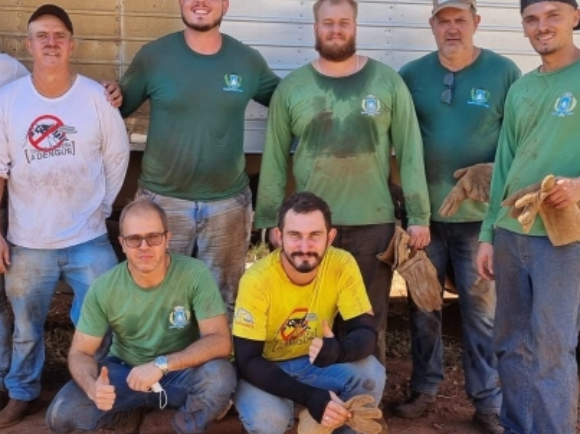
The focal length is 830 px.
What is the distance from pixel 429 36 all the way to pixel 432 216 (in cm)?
100

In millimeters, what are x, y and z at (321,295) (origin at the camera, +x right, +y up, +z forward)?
(126, -317, 3379)

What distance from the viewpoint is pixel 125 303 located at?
10.9ft

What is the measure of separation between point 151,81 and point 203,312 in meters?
1.11

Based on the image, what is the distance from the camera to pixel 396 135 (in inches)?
149

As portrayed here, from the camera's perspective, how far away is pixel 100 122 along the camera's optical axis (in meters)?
3.69

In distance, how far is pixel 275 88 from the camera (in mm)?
3885

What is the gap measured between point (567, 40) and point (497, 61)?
0.79m

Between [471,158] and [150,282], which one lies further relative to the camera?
[471,158]

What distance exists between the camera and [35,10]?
390cm

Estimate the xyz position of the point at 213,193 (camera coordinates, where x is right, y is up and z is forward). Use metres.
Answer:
(-0.35, 0.11, 3.82)

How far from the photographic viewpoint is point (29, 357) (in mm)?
3823

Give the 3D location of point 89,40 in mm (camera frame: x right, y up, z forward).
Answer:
(-979, 862, 4053)

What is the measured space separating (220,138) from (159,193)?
381mm

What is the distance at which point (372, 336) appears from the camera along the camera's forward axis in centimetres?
331

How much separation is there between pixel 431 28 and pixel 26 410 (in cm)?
271

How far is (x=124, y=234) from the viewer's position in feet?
10.6

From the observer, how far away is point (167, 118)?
3.74m

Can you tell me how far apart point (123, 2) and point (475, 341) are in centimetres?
236
